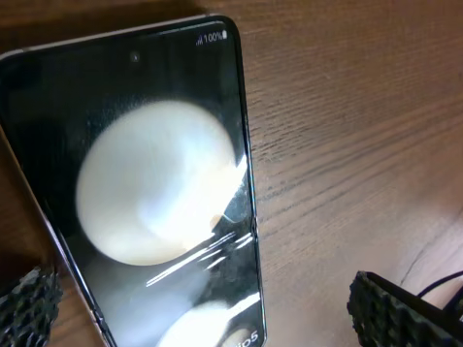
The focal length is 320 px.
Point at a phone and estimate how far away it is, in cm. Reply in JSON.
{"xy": [117, 105], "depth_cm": 8.5}
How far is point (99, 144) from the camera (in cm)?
8.5
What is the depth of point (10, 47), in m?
0.07
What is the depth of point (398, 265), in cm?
27.7
